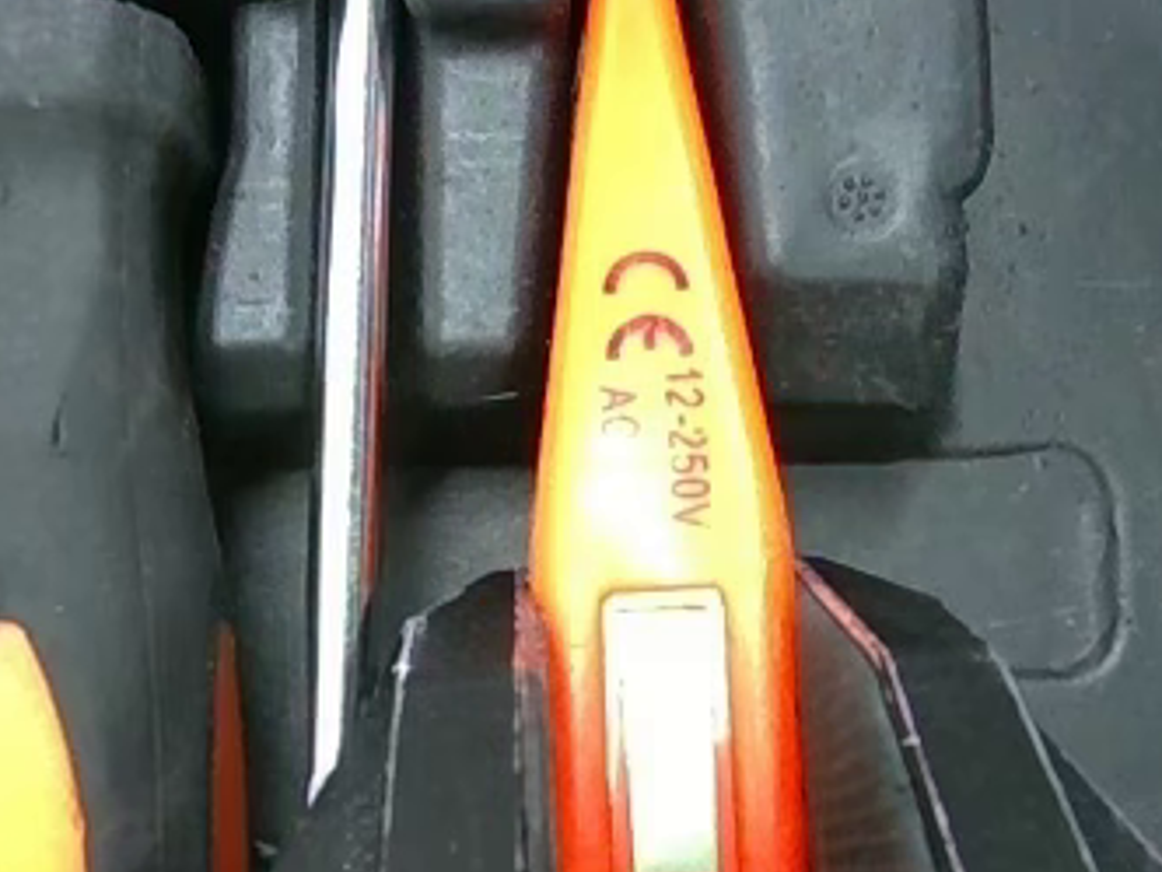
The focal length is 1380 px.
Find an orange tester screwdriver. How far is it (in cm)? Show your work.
Location: (652, 407)
Edge pixels: (522, 589), (794, 572)
Size in pixels = √((794 − 522)² + (589 − 572)²) = 273 px
True size ≈ 1.8 cm
Distance from the camera = focal length × true size ÷ size in pixels = 1380 × 1.8 ÷ 273 = 9.1 cm
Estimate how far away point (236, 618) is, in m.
0.101
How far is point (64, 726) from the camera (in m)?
0.083
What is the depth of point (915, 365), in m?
0.101
